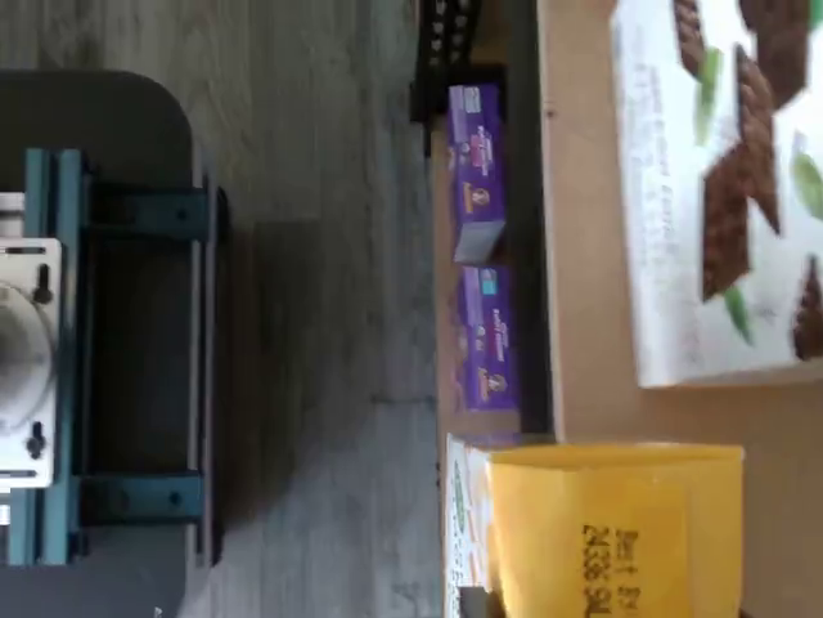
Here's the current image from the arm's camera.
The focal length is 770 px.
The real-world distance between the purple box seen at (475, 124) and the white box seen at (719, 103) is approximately 23 in.
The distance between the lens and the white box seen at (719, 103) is 8 in.
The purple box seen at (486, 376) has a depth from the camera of 29 in.
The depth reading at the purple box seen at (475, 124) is 30 in.
